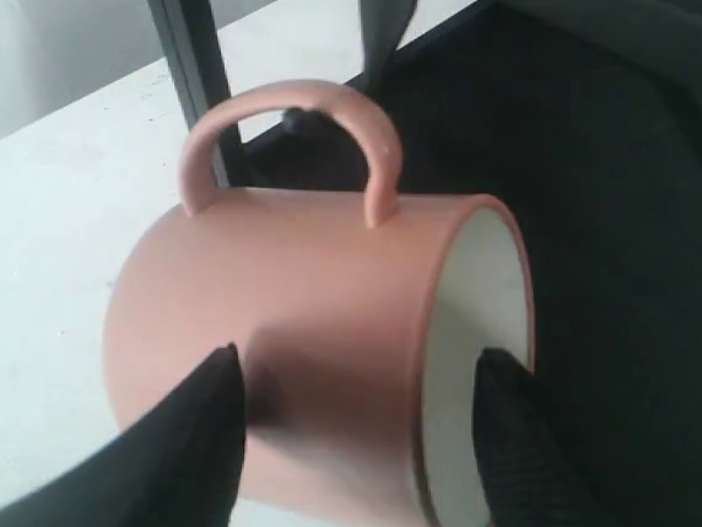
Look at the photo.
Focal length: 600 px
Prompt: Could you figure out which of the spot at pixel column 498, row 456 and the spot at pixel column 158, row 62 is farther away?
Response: the spot at pixel column 158, row 62

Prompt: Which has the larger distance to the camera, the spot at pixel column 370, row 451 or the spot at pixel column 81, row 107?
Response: the spot at pixel column 81, row 107

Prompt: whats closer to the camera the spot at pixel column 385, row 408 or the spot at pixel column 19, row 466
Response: the spot at pixel column 385, row 408

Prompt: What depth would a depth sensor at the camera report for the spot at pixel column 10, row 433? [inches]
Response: 15.3 in

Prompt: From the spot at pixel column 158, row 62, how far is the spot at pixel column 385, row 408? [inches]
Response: 24.5 in

